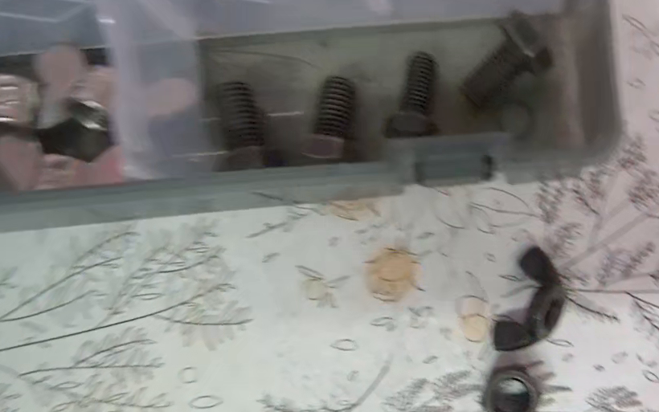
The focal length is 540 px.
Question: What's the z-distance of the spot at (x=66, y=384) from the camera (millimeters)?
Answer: 239 millimeters

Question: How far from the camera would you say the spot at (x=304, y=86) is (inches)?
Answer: 9.1 inches

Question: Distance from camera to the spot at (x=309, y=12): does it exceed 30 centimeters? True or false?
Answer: false

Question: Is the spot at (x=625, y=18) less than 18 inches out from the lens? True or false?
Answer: true

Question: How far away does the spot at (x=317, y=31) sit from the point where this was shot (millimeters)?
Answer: 232 millimeters

